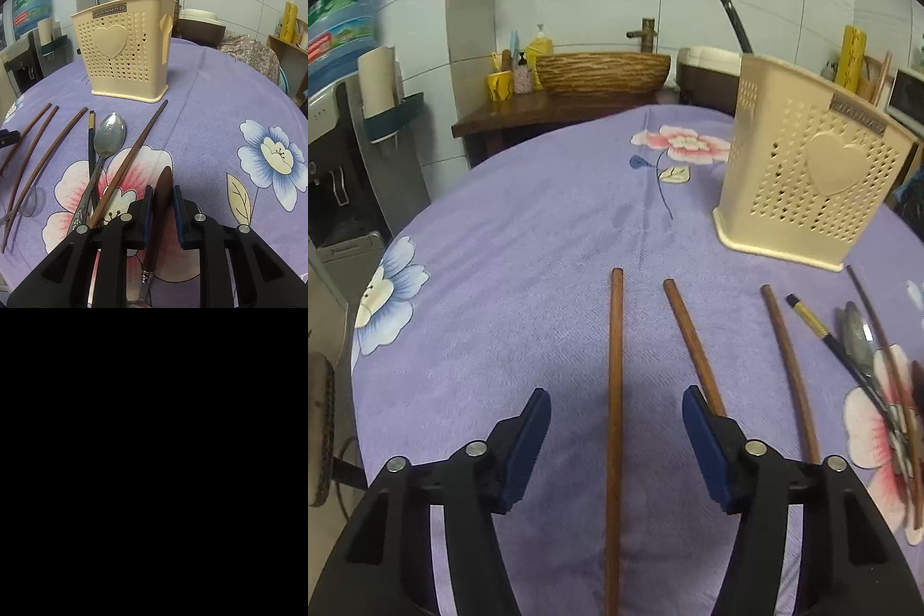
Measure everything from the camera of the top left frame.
[request] From this vantage point, how far off is the chopstick at (134, 151) (cm)?
[reply] Approximately 15.6 centimetres.
[request] Of the two, the point at (117, 155) and the tablecloth at (210, 106), which one is farther back?
[reply] Farther: the tablecloth at (210, 106)
[request] How much distance separates the camera from the spoon at (109, 137) (cm)?
[reply] Maybe 15.5 centimetres.
[request] How far away does the point at (169, 35) sit from the point where this was shot (cm)?
[reply] Depth: 15.0 centimetres.
[request] Please estimate how far the tablecloth at (210, 106) lies from the chopstick at (134, 151). [cm]
[reply] That's roughly 13.6 centimetres.
[request] Estimate the real-world distance between the point at (181, 88) and the spoon at (109, 137). [cm]
[reply] It's about 15.5 centimetres.
